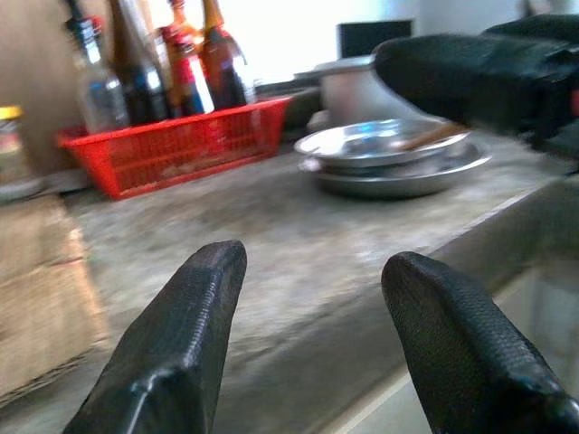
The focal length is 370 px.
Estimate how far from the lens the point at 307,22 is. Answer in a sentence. It's roughly 80.0 cm from the lens.
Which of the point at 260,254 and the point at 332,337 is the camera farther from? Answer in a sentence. My answer is the point at 260,254.
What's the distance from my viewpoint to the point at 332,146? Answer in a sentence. That's 40.6 cm.
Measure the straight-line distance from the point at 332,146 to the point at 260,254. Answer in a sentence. I get 19.2 cm.
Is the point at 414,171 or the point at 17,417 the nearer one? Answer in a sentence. The point at 17,417 is closer.
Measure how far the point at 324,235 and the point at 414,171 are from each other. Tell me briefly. About 10.5 cm, straight-line.
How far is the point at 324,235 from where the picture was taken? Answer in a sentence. Its depth is about 27.6 cm.
